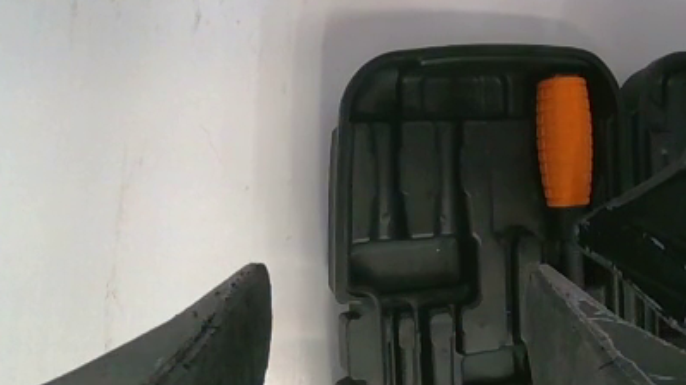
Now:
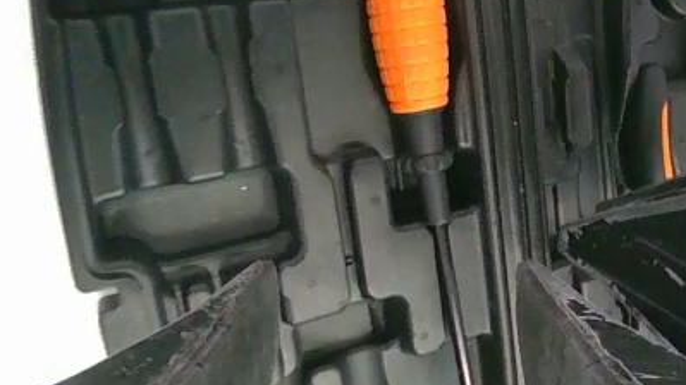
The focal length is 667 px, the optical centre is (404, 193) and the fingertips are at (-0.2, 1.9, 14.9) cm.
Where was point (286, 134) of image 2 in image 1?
[476, 214]
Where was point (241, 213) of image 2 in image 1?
[434, 268]
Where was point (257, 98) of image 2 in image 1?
[461, 187]
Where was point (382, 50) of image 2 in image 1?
[544, 162]
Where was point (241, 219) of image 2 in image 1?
[433, 272]
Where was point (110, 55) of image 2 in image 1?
[374, 148]
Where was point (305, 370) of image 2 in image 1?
out of view
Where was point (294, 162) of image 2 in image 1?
[480, 233]
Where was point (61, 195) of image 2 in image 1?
[334, 235]
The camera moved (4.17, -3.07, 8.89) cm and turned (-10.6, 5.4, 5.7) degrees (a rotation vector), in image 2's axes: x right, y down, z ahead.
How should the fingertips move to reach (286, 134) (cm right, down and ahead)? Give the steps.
Match in image 1: (476, 214)
Lens distortion: small
Corrected for the turn = (476, 214) rotated by (10.6, -5.4, -5.7) degrees = (409, 86)
Shift in x = 409 - 286 = 123 px
Pixels from centre = 409 - 404 = 5 px
Depth = (focal length * move right - pixels from centre * move ahead) / shift = (667 * 4.17 - 5 * 8.89) / 123 = (2781.39 - 44.45) / 123 = 2736.94 / 123 = 22.3 cm
Right of the camera = (x - centre x) * depth / focal length = (286 - 404) * 22.3 / 667 = -3.9 cm
Down from the camera = (y - centre y) * depth / focal length = (134 - 193) * 22.3 / 667 = -2.0 cm
From the fingertips = (right, down, depth) - fingertips = (-3.9, -2.0, 22.3) - (-0.2, 1.9, 14.9) = (-3.7, -3.9, 7.4) cm
Between the fingers? no
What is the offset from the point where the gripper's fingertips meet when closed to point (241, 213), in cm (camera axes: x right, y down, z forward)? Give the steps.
Match in image 1: (434, 268)
Lens distortion: small
Corrected for the turn = (434, 268) rotated by (10.6, -5.4, -5.7) degrees = (372, 144)
Shift in x = 372 - 241 = 131 px
Pixels from centre = 372 - 404 = -32 px
Depth = (focal length * move right - pixels from centre * move ahead) / shift = (667 * 4.17 - (-32) * 8.89) / 131 = (2781.39 - (-284.48)) / 131 = 3065.87 / 131 = 23.4 cm
Right of the camera = (x - centre x) * depth / focal length = (241 - 404) * 23.4 / 667 = -5.7 cm
Down from the camera = (y - centre y) * depth / focal length = (213 - 193) * 23.4 / 667 = 0.7 cm
From the fingertips = (right, down, depth) - fingertips = (-5.7, 0.7, 23.4) - (-0.2, 1.9, 14.9) = (-5.5, -1.2, 8.5) cm
Between the fingers? no
